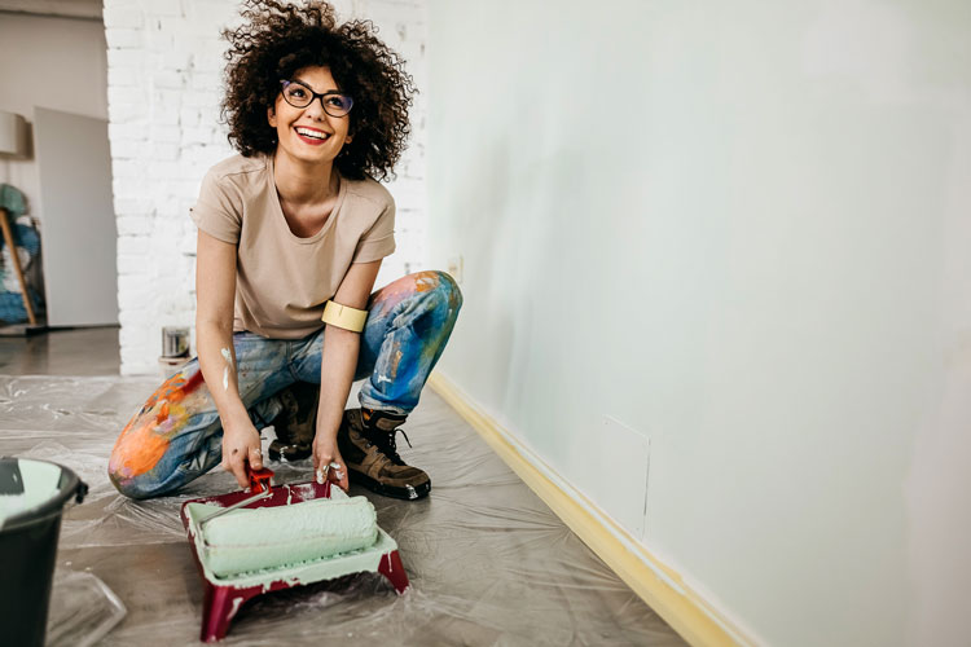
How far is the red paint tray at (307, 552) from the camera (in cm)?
83.9
